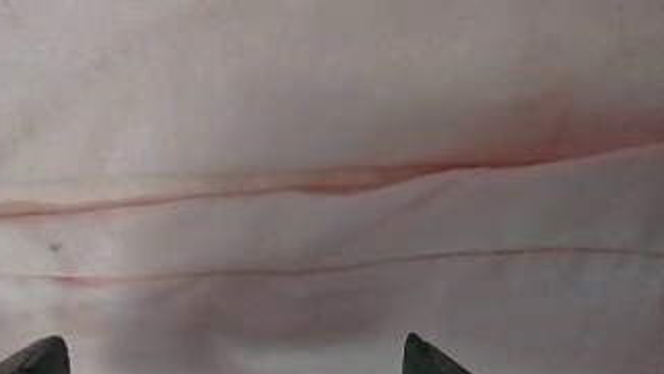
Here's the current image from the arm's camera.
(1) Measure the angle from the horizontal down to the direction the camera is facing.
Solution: 70°
